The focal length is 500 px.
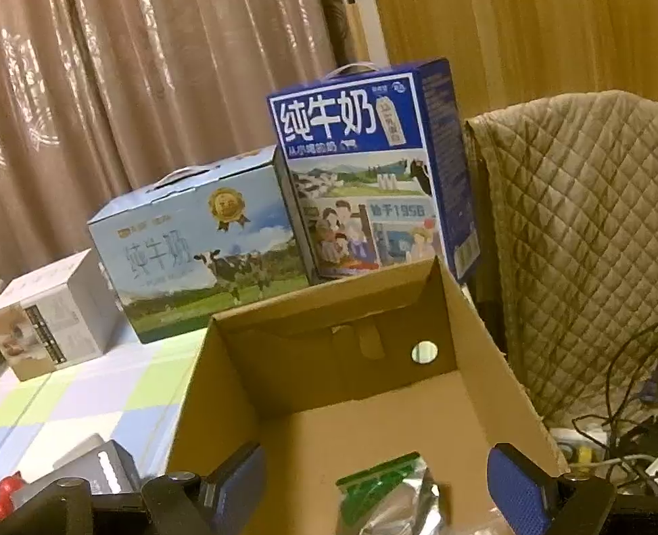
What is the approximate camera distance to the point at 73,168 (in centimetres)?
158.2

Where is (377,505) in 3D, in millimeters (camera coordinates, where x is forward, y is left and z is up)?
(320, -32, -163)

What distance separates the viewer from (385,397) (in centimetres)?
47.5

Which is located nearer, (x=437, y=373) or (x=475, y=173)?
(x=437, y=373)

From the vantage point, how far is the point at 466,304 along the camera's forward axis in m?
0.354

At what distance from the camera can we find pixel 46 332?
692 millimetres

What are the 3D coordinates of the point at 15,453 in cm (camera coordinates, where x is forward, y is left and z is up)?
(55.2, 42.9, -23.0)

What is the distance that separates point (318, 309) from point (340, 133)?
25.9 centimetres

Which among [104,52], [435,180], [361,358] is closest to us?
[361,358]

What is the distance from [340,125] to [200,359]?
1.120 feet

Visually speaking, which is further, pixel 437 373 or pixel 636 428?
pixel 636 428

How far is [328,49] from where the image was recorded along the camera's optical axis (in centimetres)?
135.8

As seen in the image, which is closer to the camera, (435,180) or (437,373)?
(437,373)

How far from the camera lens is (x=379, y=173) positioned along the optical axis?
0.600 m

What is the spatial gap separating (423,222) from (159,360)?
39.5 cm

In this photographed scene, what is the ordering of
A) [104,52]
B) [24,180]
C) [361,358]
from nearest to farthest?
[361,358]
[104,52]
[24,180]

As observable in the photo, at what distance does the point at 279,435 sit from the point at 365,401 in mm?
90

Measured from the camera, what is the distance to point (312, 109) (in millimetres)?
611

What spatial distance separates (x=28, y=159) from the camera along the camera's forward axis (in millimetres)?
1575

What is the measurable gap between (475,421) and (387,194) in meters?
0.302

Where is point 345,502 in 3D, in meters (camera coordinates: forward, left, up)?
(0.345, -0.010, -0.172)

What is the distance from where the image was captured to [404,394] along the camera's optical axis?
47.2cm

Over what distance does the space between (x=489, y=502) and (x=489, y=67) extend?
0.564 meters
